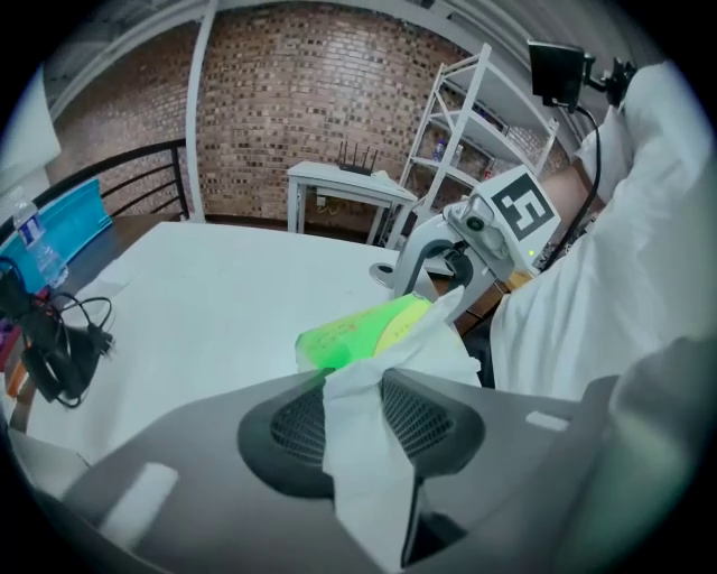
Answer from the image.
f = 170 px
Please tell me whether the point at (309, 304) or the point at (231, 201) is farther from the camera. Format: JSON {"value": "point at (231, 201)"}
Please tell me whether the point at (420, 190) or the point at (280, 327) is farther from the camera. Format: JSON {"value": "point at (420, 190)"}
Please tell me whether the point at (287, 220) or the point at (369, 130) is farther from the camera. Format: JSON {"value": "point at (287, 220)"}
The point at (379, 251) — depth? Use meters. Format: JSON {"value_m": 0.35}
